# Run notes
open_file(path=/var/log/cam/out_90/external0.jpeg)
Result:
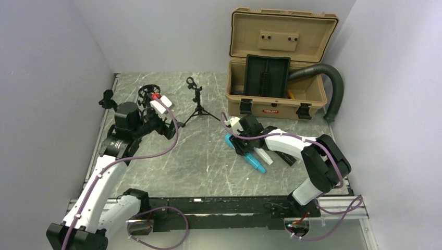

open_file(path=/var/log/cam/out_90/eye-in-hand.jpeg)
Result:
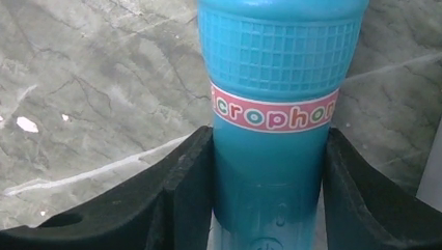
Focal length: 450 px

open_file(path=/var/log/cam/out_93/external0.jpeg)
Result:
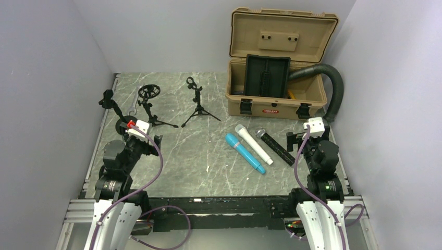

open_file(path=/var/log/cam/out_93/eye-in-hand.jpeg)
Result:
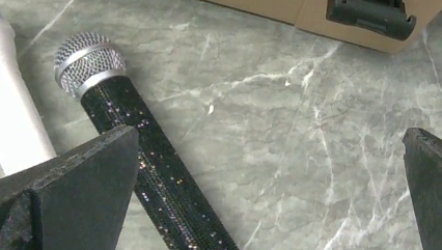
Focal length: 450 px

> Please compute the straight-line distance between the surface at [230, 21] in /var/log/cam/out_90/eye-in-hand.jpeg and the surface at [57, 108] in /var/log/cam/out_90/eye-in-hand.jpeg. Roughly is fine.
around 94 millimeters
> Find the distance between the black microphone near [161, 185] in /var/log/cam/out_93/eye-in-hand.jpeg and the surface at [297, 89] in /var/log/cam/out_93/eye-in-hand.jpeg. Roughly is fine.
around 148 millimeters
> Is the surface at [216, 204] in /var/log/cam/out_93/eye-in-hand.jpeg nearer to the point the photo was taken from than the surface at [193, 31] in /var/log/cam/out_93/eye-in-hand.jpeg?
yes
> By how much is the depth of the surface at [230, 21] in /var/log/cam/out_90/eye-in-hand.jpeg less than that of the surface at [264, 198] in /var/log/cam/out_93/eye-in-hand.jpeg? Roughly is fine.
255 millimeters
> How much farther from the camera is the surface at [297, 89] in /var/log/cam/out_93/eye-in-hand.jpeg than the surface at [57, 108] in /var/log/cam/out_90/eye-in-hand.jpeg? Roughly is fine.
222 millimeters
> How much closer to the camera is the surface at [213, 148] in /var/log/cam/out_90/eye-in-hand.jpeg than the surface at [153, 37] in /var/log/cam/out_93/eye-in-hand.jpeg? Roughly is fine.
271 millimeters
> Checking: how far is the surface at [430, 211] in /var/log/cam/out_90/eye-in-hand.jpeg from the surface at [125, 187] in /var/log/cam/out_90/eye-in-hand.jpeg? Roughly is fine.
around 60 millimeters
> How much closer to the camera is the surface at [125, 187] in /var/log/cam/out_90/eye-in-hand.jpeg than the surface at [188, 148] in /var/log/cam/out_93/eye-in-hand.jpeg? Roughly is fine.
270 millimeters
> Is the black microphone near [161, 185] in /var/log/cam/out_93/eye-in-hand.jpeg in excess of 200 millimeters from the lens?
yes
